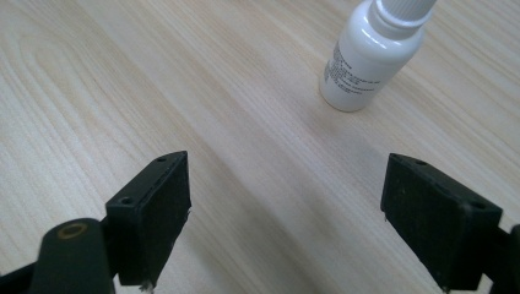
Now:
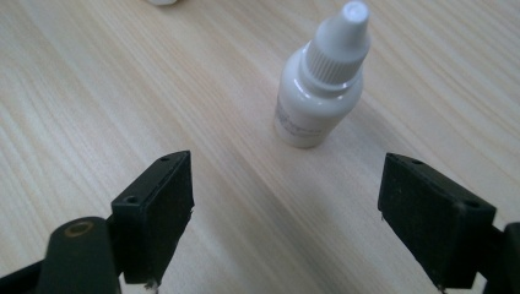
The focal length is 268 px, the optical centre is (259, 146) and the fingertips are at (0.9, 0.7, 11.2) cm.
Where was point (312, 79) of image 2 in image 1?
[386, 14]
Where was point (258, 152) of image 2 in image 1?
[306, 117]
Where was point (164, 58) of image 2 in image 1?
[208, 33]
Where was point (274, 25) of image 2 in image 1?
[308, 4]
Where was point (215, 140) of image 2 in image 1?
[264, 107]
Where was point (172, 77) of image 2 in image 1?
[217, 50]
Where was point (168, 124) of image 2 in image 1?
[217, 93]
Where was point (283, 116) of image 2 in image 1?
[343, 70]
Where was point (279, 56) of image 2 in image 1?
[317, 32]
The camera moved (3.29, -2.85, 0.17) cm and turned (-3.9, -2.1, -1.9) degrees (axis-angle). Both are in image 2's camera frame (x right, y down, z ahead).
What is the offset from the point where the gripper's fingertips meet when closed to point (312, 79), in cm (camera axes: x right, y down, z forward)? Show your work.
In image 1: (386, 14)
Lens distortion: small
Without the rotation = (386, 14) rotated by (3.9, 2.1, 1.9) degrees = (408, -8)
Parallax in x = 408 - 312 = 96 px
Pixels from centre = 408 - 259 = 149 px
Depth = (focal length * move right - pixels from centre * move ahead) / parallax = (268 * 3.29 - 149 * 0.17) / 96 = (881.72 - 25.33) / 96 = 856.39 / 96 = 8.9 cm
Right of the camera = (x - centre x) * depth / focal length = (312 - 259) * 8.9 / 268 = 1.8 cm
Down from the camera = (y - centre y) * depth / focal length = (79 - 146) * 8.9 / 268 = -2.2 cm
Offset = (right, down, depth) - fingertips = (1.8, -2.2, 8.9) - (0.9, 0.7, 11.2) = (0.9, -2.9, -2.3) cm
If I closed now, would that point be between the fingertips? no
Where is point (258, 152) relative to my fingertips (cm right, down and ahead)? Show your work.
In image 1: (306, 117)
Lens distortion: small
Without the rotation = (306, 117) rotated by (3.9, 2.1, 1.9) degrees = (318, 100)
Parallax in x = 318 - 258 = 60 px
Pixels from centre = 318 - 259 = 59 px
Depth = (focal length * move right - pixels from centre * move ahead) / parallax = (268 * 3.29 - 59 * 0.17) / 60 = (881.72 - 10.03) / 60 = 871.69 / 60 = 14.5 cm
Right of the camera = (x - centre x) * depth / focal length = (258 - 259) * 14.5 / 268 = -0.1 cm
Down from the camera = (y - centre y) * depth / focal length = (152 - 146) * 14.5 / 268 = 0.3 cm
Offset = (right, down, depth) - fingertips = (-0.1, 0.3, 14.5) - (0.9, 0.7, 11.2) = (-1.0, -0.4, 3.3) cm
If I closed now, would that point be between the fingertips? no
